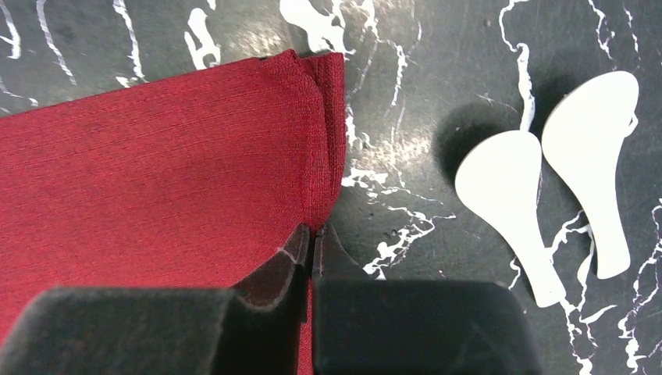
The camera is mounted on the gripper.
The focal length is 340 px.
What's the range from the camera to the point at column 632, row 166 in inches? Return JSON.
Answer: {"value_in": 7.2}
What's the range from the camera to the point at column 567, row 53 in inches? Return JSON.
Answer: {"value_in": 6.3}
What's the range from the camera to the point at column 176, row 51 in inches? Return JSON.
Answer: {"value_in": 6.0}
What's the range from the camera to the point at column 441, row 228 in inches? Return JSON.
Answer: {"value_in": 7.7}
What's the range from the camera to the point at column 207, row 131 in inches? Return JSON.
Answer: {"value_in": 6.3}
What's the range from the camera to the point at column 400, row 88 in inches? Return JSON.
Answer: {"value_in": 6.4}
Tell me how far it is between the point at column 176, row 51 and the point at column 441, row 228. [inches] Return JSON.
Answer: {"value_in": 6.5}
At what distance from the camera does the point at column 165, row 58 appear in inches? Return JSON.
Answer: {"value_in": 6.1}
